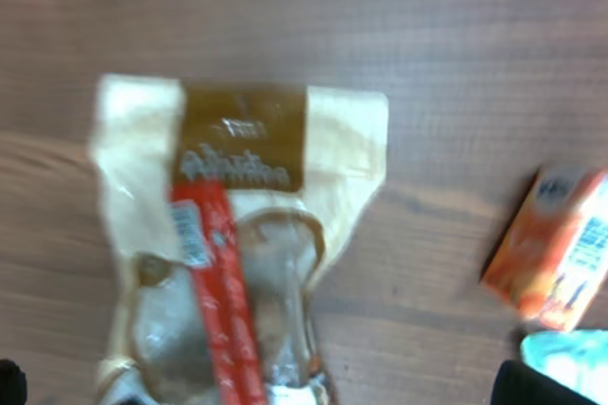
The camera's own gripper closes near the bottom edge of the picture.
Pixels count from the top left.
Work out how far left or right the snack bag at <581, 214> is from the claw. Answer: 14.9cm to the right
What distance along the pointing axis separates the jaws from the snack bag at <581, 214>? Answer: Around 10.9cm
